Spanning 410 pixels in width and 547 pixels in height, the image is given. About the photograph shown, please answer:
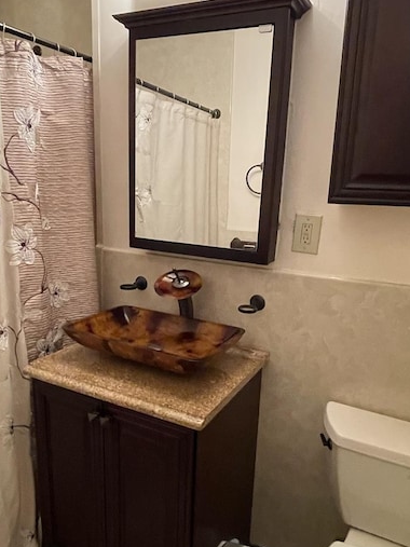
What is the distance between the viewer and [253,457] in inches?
62.0

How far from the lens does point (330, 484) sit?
53.3 inches

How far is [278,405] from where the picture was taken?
1527mm

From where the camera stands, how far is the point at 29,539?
1.54 m

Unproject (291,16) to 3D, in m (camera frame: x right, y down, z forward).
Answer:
(0.26, -0.77, 1.29)

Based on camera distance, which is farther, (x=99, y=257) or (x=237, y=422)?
(x=99, y=257)

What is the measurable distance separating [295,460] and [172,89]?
4.78 ft

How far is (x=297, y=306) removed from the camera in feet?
4.74

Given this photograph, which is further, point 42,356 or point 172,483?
point 42,356

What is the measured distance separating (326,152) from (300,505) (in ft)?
4.26

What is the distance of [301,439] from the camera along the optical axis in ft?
4.95

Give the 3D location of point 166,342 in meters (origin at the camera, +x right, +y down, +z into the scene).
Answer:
(-0.14, 0.26, 1.50)

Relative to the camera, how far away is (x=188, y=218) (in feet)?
5.16

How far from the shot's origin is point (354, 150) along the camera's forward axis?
1.16 metres

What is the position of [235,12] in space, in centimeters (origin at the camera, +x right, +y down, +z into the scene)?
(10, -82, 135)

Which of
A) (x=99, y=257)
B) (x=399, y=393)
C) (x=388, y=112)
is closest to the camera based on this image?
(x=388, y=112)

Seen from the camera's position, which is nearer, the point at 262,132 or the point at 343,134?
the point at 343,134

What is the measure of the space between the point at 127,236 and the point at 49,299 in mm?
414

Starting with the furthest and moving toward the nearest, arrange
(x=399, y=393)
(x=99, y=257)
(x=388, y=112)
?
(x=99, y=257) > (x=399, y=393) > (x=388, y=112)

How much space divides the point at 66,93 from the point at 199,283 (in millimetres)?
855

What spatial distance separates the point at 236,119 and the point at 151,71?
1.28 ft

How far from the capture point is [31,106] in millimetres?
1421

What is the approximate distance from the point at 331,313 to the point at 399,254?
0.93 ft
